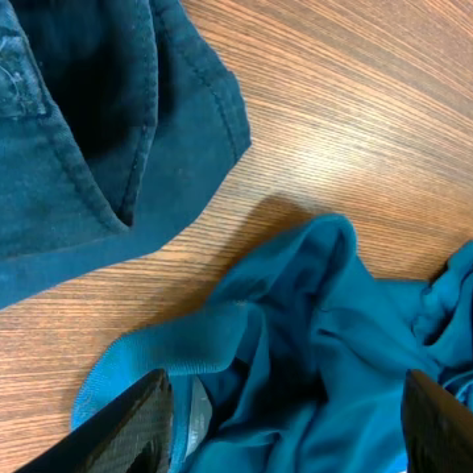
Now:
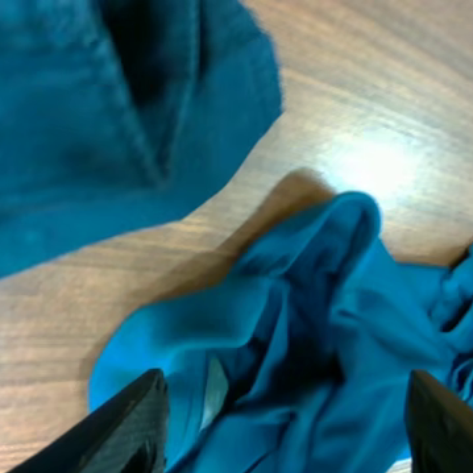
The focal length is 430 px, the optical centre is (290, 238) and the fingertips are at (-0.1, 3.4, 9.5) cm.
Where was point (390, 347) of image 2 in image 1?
[373, 363]
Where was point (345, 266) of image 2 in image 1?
[324, 286]
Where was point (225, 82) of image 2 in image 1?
[193, 119]
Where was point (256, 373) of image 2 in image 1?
[239, 396]
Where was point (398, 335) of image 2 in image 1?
[380, 351]
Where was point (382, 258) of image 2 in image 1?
[361, 276]
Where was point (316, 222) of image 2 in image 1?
[294, 244]
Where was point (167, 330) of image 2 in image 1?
[149, 357]
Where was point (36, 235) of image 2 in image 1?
[8, 277]
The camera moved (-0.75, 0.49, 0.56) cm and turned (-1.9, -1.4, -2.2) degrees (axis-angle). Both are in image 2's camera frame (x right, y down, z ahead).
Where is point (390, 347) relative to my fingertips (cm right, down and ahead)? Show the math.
Same point in image 1: (373, 363)
Lens distortion: small, but the shift is too small to rely on once the turn is undone
Depth by eye ≈ 30.4 cm
Right of the camera = (x − centre x) × depth / focal length = (390 − 290) × 30.4 / 430 = 7.1 cm
Down from the camera = (y − centre y) × depth / focal length = (347 − 238) × 30.4 / 430 = 7.7 cm
Offset = (right, down, depth) − fingertips = (7.1, 7.7, 30.4) − (-0.1, 3.4, 9.5) = (7.2, 4.3, 20.9) cm
Is that point where the fingertips would close? no
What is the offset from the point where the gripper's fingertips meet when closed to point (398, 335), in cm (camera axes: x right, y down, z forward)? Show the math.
Same point in image 1: (380, 351)
Lens distortion: small
With the camera's turn undone = (380, 351) rotated by (1.9, 1.4, 2.2) degrees = (386, 340)
Parallax in x = 386 − 398 = -12 px
Pixels from centre = 386 − 290 = 96 px
Depth = (focal length × move right − pixels from centre × move ahead) / parallax = (430 × (-0.75) − 96 × 0.56) / (-12) = (-322.5 − 53.76) / (-12) = -376.26 / (-12) = 31.4 cm
Right of the camera = (x − centre x) × depth / focal length = (398 − 290) × 31.4 / 430 = 7.9 cm
Down from the camera = (y − centre y) × depth / focal length = (335 − 238) × 31.4 / 430 = 7.1 cm
Offset = (right, down, depth) − fingertips = (7.9, 7.1, 31.4) − (-0.1, 3.4, 9.5) = (8.0, 3.7, 21.9) cm
Is that point where the fingertips would close? no
